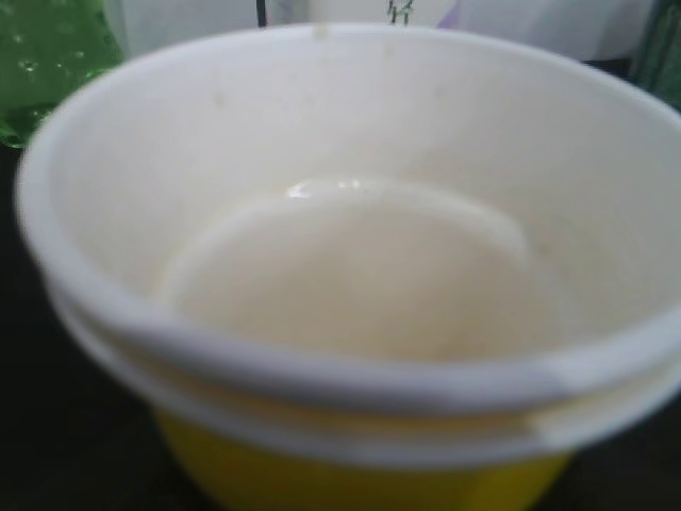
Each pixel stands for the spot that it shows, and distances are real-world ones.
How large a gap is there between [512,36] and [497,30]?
1.1cm

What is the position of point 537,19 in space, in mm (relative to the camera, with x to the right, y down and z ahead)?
(116, -129, 311)

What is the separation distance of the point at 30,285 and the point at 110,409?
0.187 ft

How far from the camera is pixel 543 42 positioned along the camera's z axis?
0.320 metres

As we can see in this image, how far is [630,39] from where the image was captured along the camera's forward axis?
32.8cm

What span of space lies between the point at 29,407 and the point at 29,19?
0.466 ft

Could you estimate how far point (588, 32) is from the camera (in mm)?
320

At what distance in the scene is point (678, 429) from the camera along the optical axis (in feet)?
0.405

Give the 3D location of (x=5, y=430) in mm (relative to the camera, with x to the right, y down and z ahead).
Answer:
(-78, 45, 123)

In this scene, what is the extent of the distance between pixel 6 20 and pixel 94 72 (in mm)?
35

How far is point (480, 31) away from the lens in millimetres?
309

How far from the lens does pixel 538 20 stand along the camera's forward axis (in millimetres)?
311

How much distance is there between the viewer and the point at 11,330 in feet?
0.479

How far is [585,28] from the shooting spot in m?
0.319

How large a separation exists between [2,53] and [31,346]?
119 mm

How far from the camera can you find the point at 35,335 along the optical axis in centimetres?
14.3

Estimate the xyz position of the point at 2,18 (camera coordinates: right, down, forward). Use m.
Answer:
(-0.120, -0.078, 0.187)
